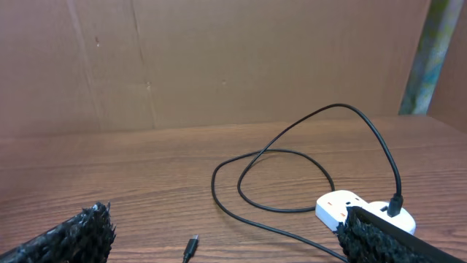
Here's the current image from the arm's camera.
Input: What's the along-axis gap between the gripper tips and the white adapter at x=333, y=203?
Output: 18.3 cm
Input: What forward distance along the gripper's axis separates the fingertips from the black plug at x=396, y=201?
Output: 12.7 cm
